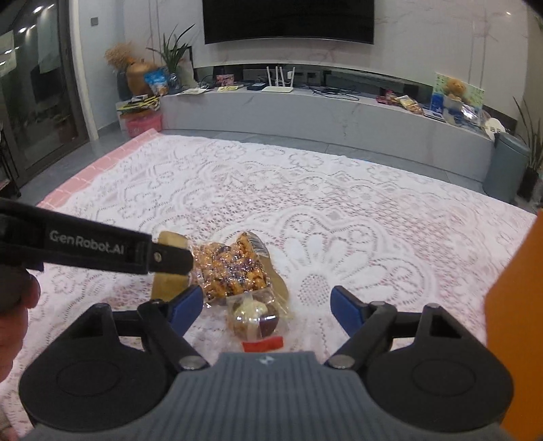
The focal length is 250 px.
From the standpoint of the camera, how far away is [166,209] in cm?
31.5

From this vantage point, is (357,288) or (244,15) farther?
(244,15)

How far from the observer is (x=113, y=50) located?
157.6cm

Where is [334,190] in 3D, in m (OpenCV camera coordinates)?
(0.091, -0.052, 0.335)

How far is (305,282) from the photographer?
223 millimetres

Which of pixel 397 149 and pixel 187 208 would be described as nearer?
pixel 187 208

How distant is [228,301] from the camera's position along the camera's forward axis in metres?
0.182

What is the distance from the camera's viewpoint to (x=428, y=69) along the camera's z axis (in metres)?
1.140

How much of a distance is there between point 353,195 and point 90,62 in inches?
106.45

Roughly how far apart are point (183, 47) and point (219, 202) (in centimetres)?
196.9

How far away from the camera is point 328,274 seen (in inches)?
9.00

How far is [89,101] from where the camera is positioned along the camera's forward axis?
1.797 m

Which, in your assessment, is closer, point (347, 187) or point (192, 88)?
point (347, 187)

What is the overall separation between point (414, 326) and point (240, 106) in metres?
1.737

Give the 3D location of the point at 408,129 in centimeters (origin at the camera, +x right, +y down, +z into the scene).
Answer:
(83.0, -58.5, 125.3)

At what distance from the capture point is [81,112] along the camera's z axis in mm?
1844

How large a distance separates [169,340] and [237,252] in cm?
16.1
